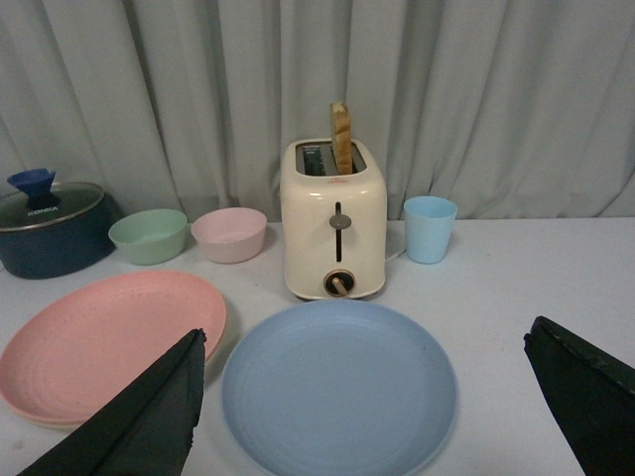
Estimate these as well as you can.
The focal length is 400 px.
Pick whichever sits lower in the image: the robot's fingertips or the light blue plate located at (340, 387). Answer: The light blue plate located at (340, 387)
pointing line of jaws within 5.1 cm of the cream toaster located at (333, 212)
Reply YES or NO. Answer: NO
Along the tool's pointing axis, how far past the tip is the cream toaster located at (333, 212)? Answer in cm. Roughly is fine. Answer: About 33 cm
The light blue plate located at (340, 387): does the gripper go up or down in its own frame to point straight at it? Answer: Down
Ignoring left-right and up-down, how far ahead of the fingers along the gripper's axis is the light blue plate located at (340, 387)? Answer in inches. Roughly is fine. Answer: About 8 in
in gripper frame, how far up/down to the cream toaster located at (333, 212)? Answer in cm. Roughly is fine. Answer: Down 12 cm
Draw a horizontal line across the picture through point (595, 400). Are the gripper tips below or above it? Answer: Above
